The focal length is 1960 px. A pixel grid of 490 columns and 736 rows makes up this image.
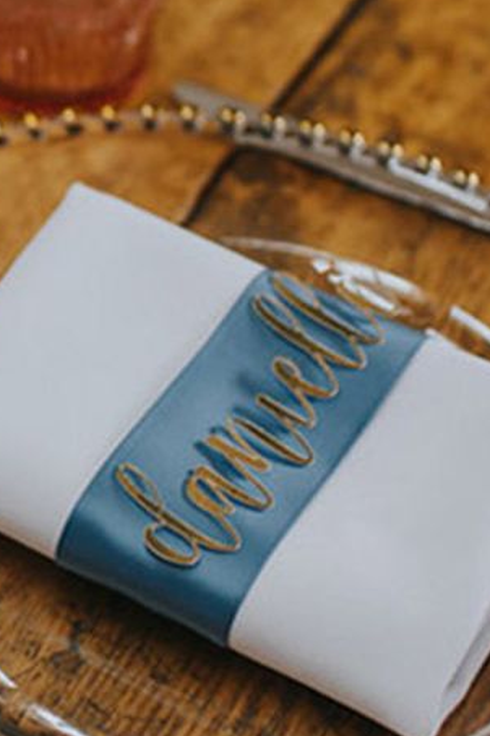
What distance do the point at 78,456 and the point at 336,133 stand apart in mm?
231

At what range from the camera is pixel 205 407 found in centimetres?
66

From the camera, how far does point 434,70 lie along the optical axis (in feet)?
3.12

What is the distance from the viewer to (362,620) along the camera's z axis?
1.98 feet

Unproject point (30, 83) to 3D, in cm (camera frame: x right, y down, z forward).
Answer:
(-10, -13, 88)

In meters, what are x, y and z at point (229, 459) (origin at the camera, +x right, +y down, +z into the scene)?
(-0.01, 0.03, 0.64)

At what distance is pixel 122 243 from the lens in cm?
71

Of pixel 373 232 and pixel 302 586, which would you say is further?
pixel 373 232

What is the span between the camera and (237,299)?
69 cm

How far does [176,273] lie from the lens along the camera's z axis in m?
0.70

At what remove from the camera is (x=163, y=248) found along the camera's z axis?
71cm

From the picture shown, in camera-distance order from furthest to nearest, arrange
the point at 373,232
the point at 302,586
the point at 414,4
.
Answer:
the point at 414,4, the point at 373,232, the point at 302,586

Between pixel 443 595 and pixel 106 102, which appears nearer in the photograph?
pixel 443 595

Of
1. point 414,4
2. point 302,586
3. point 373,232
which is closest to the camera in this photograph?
point 302,586

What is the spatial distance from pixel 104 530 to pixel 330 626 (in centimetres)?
8

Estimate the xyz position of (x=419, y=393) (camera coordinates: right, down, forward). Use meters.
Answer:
(0.06, 0.01, 0.67)

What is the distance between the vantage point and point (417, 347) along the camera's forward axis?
69 centimetres

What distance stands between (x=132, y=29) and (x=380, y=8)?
0.17m

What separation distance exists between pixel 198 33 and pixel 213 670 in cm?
42

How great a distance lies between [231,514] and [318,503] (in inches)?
1.2

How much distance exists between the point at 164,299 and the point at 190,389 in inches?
1.8

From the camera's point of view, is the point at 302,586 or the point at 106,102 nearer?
the point at 302,586

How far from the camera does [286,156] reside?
2.73ft
